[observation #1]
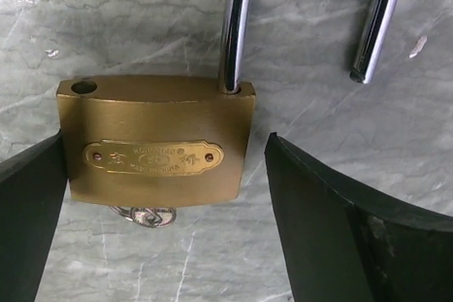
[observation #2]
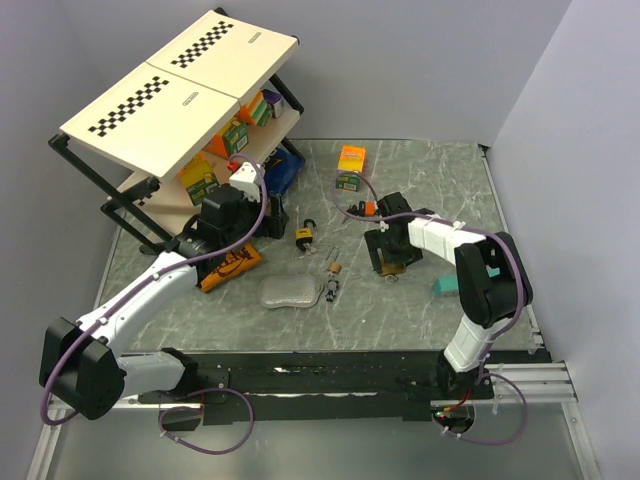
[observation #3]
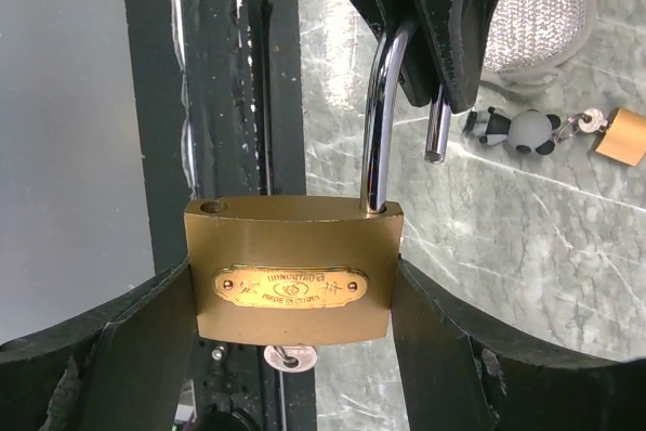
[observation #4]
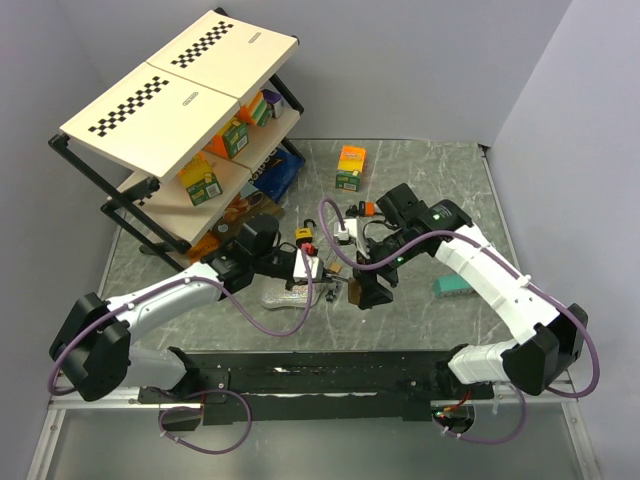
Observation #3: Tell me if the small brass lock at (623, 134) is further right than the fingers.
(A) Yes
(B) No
A
